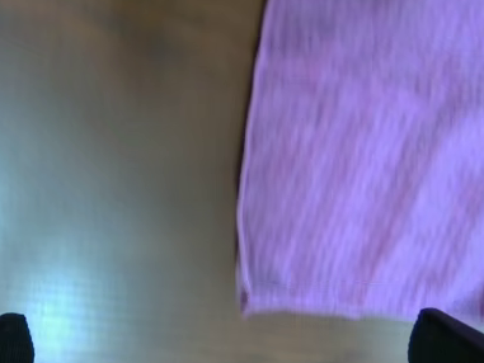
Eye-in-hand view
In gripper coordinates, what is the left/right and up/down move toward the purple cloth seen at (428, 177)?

Go 0.144 m to the right and 0.043 m down.

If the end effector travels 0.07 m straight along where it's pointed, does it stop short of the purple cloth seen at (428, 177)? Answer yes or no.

yes

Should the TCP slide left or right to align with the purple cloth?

Confirmed: right.

